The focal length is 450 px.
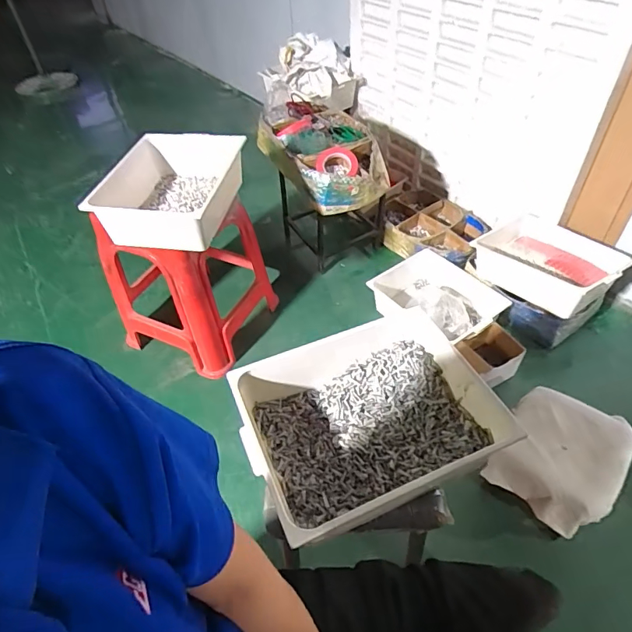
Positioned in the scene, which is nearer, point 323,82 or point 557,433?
point 557,433

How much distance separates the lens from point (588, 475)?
94.4cm

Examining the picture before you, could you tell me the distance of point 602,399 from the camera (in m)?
1.32

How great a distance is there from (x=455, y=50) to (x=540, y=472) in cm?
131.4

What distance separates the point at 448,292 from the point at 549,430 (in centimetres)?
60.6

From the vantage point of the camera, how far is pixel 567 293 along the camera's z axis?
1263mm

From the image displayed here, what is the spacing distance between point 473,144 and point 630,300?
0.78 metres

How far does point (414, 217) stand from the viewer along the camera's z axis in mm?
1749

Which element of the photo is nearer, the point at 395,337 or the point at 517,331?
the point at 395,337

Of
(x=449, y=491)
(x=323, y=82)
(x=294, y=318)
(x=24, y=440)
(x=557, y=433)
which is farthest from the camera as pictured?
(x=323, y=82)

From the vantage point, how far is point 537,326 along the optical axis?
1.36 m

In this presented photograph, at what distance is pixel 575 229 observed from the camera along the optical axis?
1.48 meters

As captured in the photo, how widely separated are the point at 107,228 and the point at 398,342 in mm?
709

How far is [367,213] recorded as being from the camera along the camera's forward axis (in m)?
1.90

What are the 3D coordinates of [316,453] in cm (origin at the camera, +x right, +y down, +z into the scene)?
(0.1, 21.9, 72.1)

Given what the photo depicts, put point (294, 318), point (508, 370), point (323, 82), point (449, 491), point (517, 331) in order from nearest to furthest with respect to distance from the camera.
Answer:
1. point (449, 491)
2. point (508, 370)
3. point (517, 331)
4. point (294, 318)
5. point (323, 82)

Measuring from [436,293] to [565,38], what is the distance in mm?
790

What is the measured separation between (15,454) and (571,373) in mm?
1486

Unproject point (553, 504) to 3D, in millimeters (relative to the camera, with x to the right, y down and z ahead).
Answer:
(478, 379, 911)

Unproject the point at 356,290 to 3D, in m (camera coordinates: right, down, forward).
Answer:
(0.141, -0.087, 1.566)

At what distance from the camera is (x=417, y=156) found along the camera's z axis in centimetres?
183.8

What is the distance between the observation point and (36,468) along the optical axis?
8.41 inches

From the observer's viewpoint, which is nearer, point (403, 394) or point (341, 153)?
point (403, 394)
